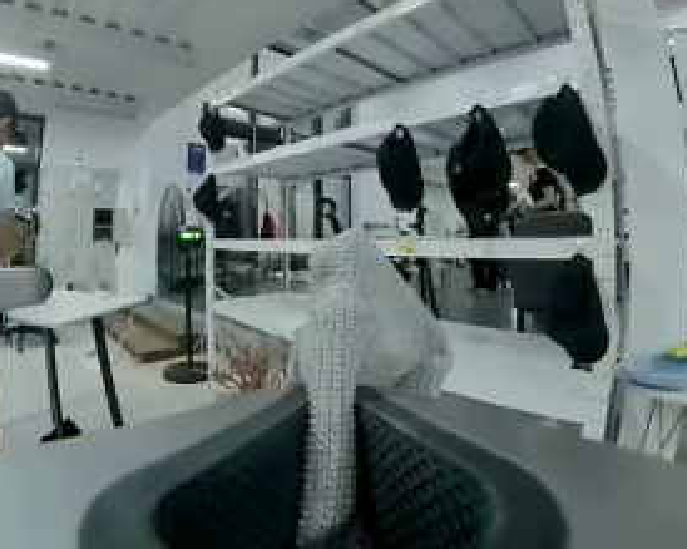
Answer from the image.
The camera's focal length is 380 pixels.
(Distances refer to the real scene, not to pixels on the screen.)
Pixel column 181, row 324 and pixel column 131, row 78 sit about 110.0 inches from each other.
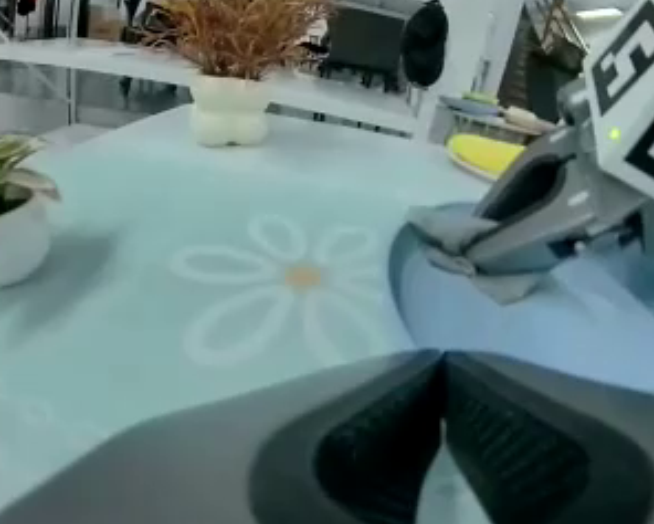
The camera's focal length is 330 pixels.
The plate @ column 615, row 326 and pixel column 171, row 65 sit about 56.5 inches from each other.
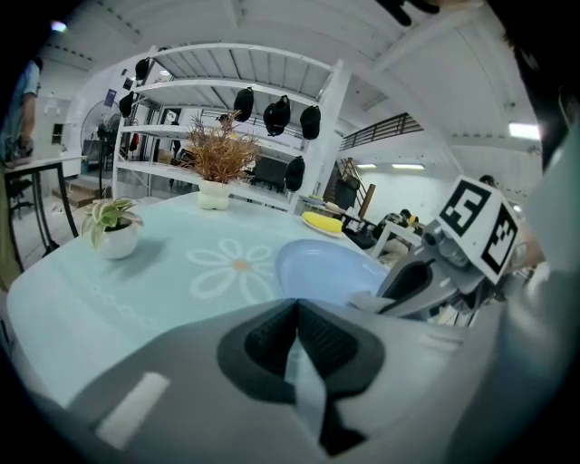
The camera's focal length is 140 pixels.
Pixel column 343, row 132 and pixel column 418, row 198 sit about 194.4 inches from each other.
